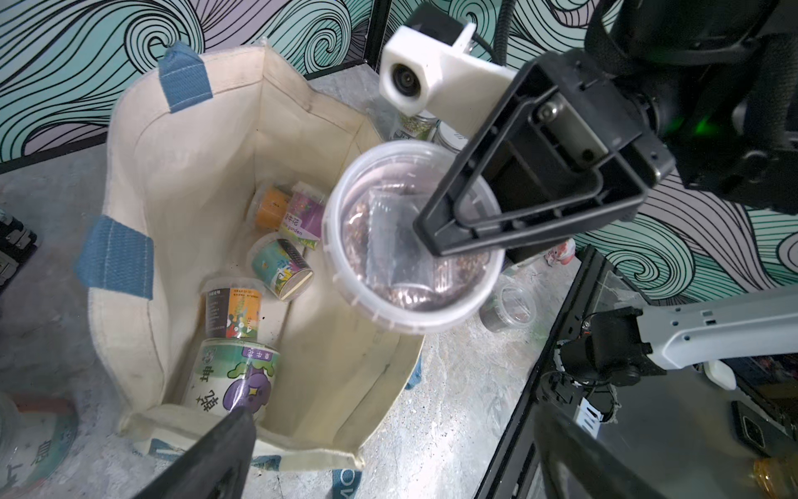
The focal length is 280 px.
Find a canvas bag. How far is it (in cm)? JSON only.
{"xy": [222, 118], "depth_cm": 26.9}
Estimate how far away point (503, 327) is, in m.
0.446
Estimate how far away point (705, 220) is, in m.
0.522
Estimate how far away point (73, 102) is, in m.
0.393
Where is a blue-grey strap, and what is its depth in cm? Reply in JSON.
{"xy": [181, 66], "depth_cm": 21.5}
